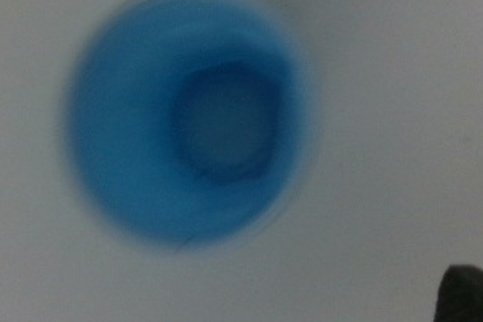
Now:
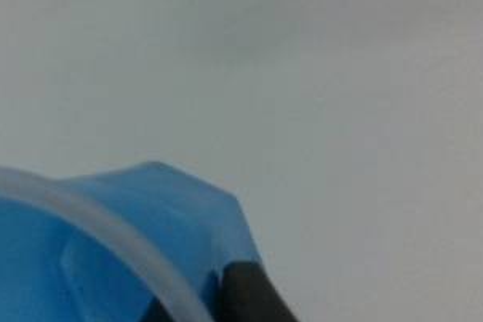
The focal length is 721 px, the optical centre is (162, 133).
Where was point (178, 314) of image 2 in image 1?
on the gripper
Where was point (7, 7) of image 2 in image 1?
out of view
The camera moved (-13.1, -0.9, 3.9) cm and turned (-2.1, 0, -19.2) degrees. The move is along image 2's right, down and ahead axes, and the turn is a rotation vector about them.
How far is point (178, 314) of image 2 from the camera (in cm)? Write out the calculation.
Match in image 1: it moves with the camera, so can't triangulate
Depth by eye ≈ 9.7 cm
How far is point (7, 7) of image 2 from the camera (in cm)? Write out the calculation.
Match in image 1: out of view, so can't triangulate
Depth by eye ≈ 27.4 cm
